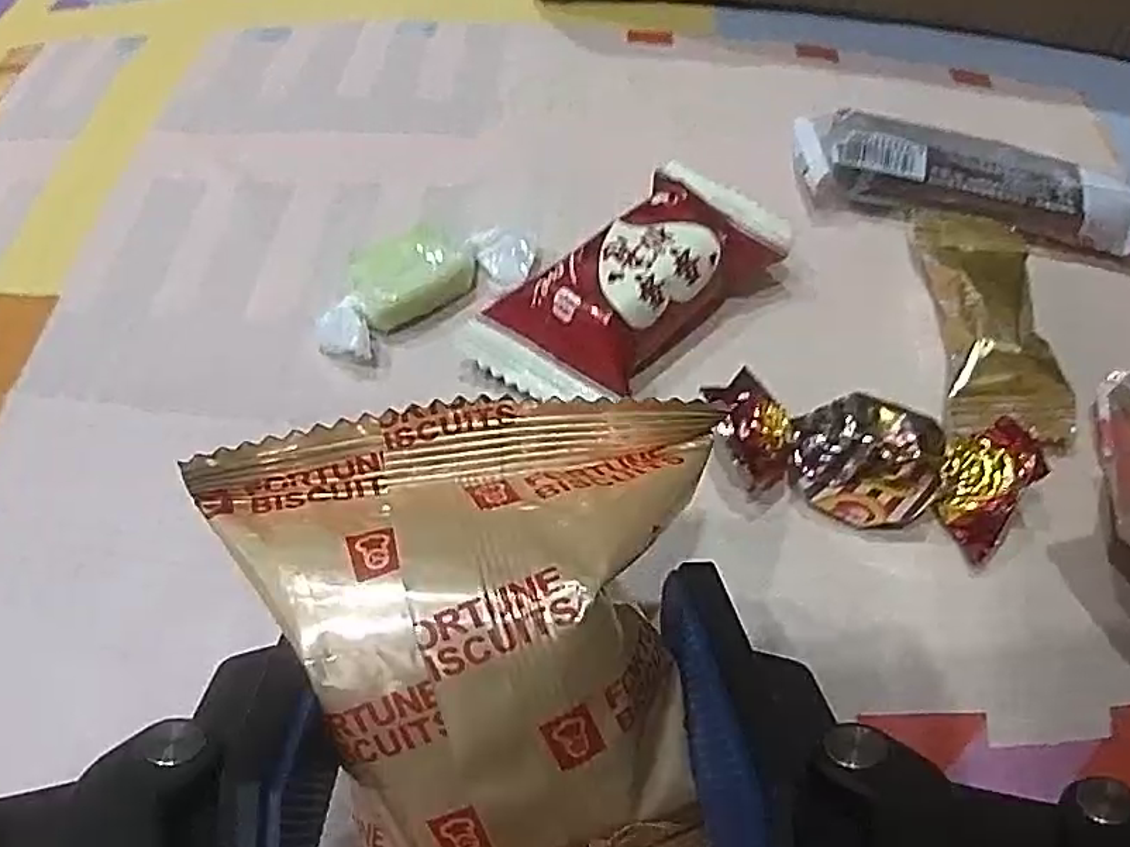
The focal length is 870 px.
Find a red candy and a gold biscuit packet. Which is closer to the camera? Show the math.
Red candy: at (581, 330), depth ~ 15.6 cm
Gold biscuit packet: at (433, 553), depth ~ 9.4 cm
Compare the depths: 9.4 < 15.6
Closer: gold biscuit packet
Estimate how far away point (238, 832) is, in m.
0.068
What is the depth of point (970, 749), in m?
0.119
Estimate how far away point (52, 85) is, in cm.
24.3
